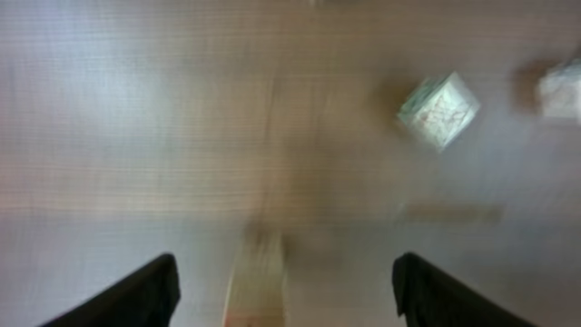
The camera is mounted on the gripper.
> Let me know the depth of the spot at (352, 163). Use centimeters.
21.5 cm
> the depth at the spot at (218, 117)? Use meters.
0.200 m
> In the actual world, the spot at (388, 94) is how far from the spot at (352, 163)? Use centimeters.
5.4 cm
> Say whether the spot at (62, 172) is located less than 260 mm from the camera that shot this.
yes
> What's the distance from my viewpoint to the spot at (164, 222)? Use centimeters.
21.3 cm
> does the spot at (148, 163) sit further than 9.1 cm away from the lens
yes
